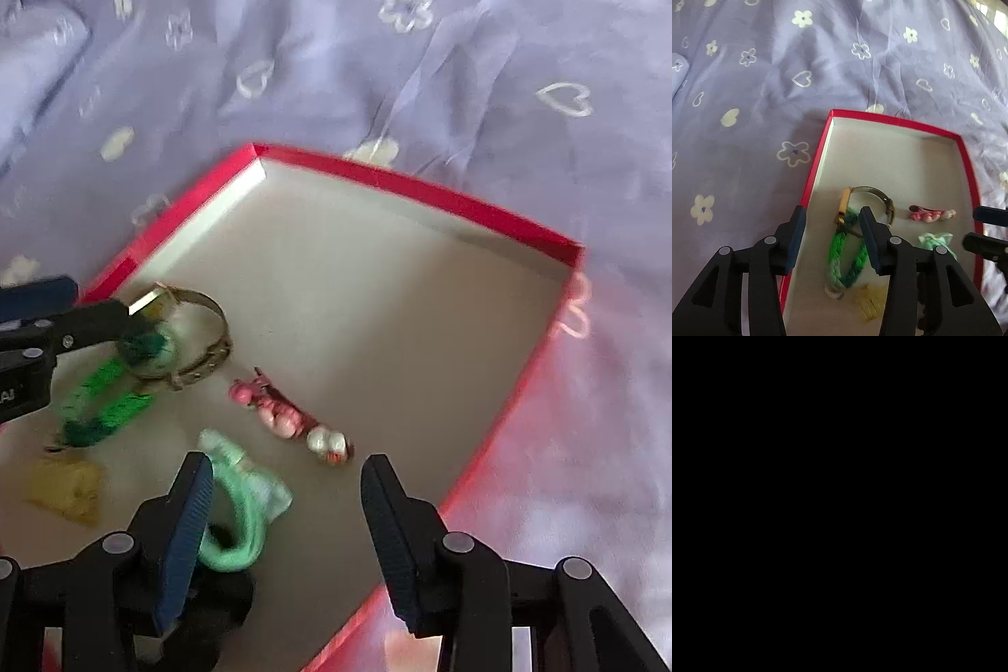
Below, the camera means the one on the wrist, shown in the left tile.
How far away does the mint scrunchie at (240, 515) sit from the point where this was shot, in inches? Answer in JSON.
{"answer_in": 5.4}
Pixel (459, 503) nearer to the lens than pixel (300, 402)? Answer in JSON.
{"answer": true}
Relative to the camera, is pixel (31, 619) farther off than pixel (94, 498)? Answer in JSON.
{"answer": false}
